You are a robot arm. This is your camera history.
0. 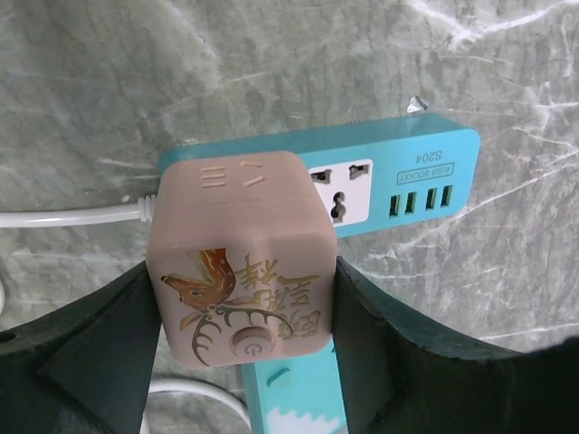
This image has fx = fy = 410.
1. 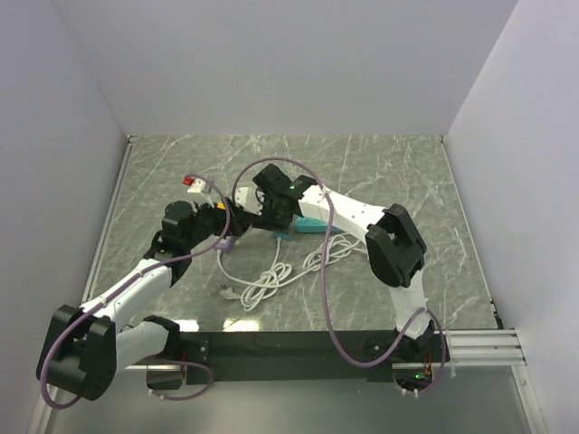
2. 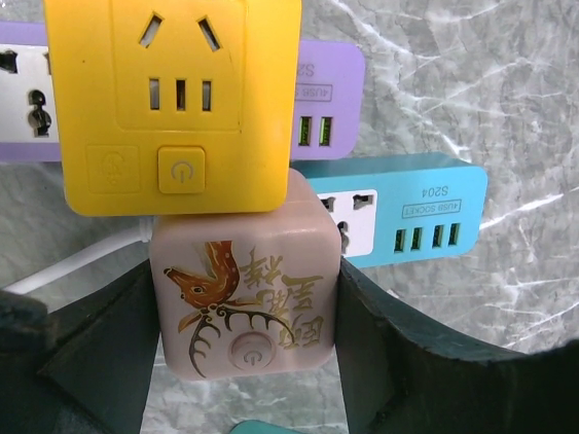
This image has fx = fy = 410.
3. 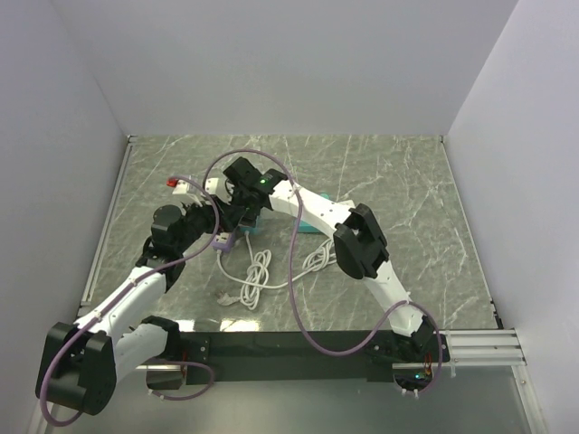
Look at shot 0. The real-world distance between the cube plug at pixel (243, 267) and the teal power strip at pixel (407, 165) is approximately 0.118 meters.
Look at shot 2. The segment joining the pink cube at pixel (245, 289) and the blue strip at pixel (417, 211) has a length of 0.106 meters.
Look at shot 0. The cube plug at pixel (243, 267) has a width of 0.054 meters.
